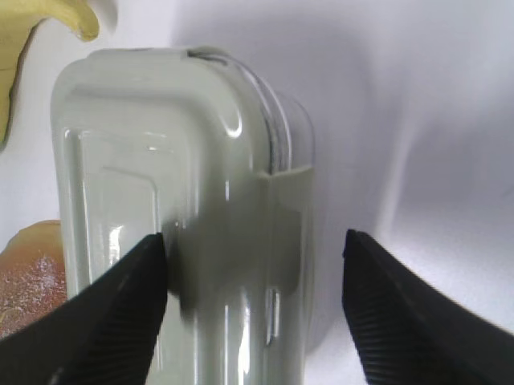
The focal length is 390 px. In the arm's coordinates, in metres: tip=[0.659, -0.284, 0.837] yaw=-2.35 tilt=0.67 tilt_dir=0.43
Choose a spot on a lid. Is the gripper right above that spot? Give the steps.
Lid: pixel (201, 184)
Where the gripper would land: (254, 260)
Gap right in the image ≈ -0.005 m
Gap up in the image ≈ 0.027 m
Image right, in the arm's axes = (cos(yaw), sin(yaw)) = (cos(-2.35), sin(-2.35)) = (-0.703, -0.711)
Image up, in the arm's axes = (-sin(yaw), cos(yaw)) = (0.711, -0.703)
Move = gap right · image right + gap up · image up = -0.005 · (-0.703, -0.711) + 0.027 · (0.711, -0.703) = (0.023, -0.015) m
New position = tip + move = (0.659, -0.284) + (0.023, -0.015) = (0.682, -0.299) m
Distance to move = √(0.023² + (-0.015)²) = 0.027 m
Lined up (within 0.02 m)? 0.027 ≥ 0.02, so no
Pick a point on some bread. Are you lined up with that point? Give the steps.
Bread: pixel (29, 273)
Where the gripper would land: (254, 260)
Gap right in the image ≈ -0.144 m
Gap up in the image ≈ -0.042 m
Image right, in the arm's axes = (cos(yaw), sin(yaw)) = (cos(-2.35), sin(-2.35)) = (-0.703, -0.711)
Image up, in the arm's axes = (-sin(yaw), cos(yaw)) = (0.711, -0.703)
Move = gap right · image right + gap up · image up = -0.144 · (-0.703, -0.711) + (-0.042) · (0.711, -0.703) = (0.071, 0.132) m
New position = tip + move = (0.659, -0.284) + (0.071, 0.132) = (0.730, -0.152) m
Distance to move = √(0.071² + 0.132²) = 0.150 m
Lined up (within 0.02 m)? 0.150 ≥ 0.02, so no
